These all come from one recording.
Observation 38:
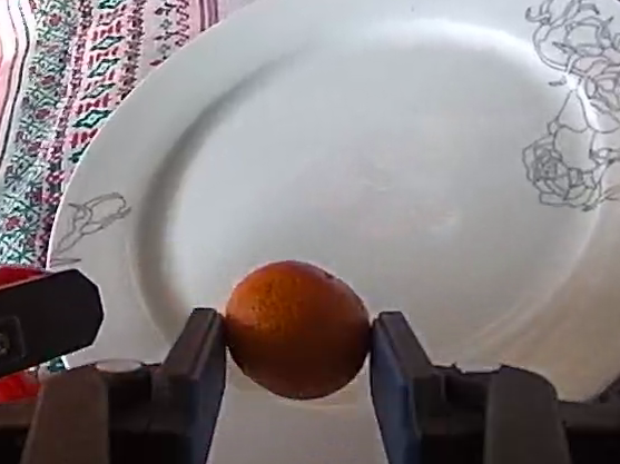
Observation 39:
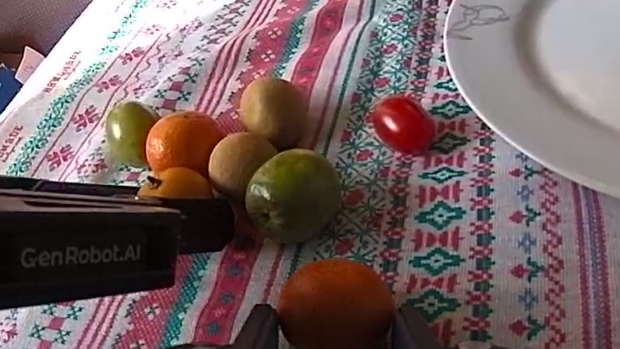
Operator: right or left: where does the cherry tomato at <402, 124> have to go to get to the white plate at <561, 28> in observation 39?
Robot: right
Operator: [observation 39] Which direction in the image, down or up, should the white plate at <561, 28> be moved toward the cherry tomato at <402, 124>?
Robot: down
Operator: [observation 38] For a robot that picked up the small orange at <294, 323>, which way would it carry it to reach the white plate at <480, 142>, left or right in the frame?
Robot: right
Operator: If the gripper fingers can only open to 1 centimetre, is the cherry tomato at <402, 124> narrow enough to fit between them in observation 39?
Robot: no
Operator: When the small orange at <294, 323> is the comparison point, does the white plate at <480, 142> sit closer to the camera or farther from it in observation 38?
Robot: farther
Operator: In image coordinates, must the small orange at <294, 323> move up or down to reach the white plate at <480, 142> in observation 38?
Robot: up
